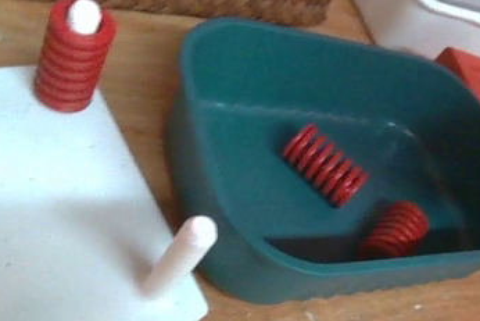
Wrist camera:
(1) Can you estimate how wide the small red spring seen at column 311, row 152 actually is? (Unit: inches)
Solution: 1.1 inches
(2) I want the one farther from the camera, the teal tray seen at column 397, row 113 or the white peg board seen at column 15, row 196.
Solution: the teal tray
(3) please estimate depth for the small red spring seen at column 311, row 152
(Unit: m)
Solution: 0.343 metres
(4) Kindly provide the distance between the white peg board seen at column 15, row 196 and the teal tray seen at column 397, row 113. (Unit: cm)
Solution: 28.4 centimetres
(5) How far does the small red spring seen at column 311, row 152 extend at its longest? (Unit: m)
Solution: 0.053 metres
